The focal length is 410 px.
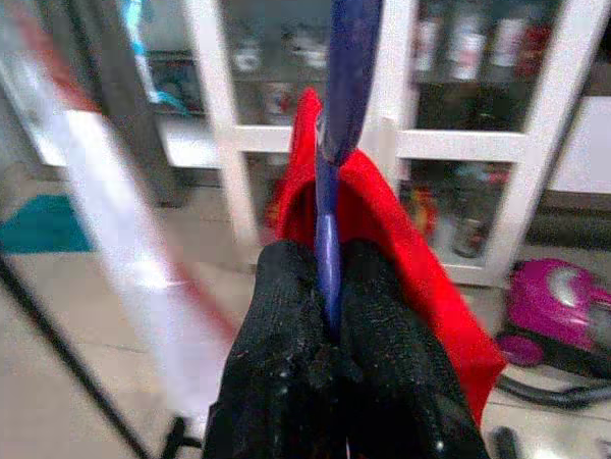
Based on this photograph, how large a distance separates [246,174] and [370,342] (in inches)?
38.07

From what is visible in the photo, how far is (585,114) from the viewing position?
782 mm

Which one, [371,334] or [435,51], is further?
[435,51]

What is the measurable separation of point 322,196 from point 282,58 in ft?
2.753

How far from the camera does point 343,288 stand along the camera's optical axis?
7.6cm

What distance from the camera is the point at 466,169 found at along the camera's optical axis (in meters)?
0.923

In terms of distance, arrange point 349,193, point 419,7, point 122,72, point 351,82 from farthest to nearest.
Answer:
point 122,72
point 419,7
point 349,193
point 351,82

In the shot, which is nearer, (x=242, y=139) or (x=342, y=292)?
(x=342, y=292)

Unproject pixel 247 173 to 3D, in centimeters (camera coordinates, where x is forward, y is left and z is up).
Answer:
(100.5, 14.1, 13.5)

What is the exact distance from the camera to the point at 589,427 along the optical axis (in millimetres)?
858

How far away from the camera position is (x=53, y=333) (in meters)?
0.491

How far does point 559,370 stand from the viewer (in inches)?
37.37

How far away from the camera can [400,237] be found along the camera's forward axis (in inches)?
3.61

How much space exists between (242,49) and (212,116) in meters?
0.157

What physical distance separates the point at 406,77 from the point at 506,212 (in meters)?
0.389

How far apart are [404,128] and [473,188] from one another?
229mm

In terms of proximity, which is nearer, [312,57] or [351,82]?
[351,82]

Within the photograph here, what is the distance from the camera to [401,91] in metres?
0.802

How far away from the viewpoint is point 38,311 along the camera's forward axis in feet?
1.528

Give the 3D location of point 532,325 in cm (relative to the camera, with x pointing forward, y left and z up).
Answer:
(90.9, -49.5, -21.0)

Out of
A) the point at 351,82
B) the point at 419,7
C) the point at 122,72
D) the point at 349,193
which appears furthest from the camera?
the point at 122,72

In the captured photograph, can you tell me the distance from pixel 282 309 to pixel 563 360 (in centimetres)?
105.6

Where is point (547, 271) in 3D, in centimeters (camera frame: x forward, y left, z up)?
(94.7, -55.1, -9.6)
